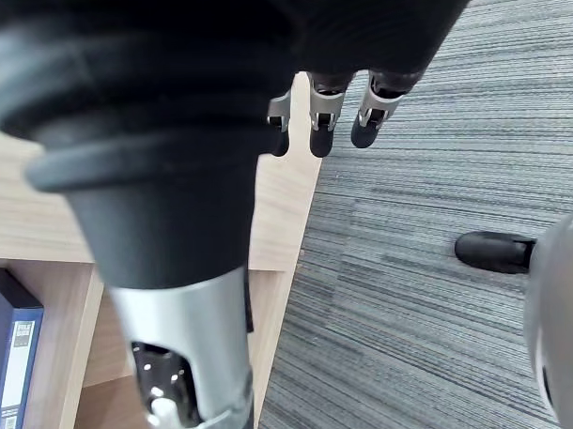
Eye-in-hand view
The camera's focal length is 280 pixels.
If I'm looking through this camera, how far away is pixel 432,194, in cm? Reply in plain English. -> Looks like 55.3 cm.
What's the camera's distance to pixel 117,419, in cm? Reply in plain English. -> 53.6 cm or so.
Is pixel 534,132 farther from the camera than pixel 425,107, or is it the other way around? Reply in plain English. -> Pixel 425,107 is more distant.
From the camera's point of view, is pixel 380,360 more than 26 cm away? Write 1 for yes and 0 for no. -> 1
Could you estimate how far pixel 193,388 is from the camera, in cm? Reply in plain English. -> Approximately 6.0 cm.
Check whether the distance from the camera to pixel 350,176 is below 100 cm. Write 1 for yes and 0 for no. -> 1
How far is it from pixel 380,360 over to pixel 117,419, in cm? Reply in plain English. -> Around 54.1 cm.
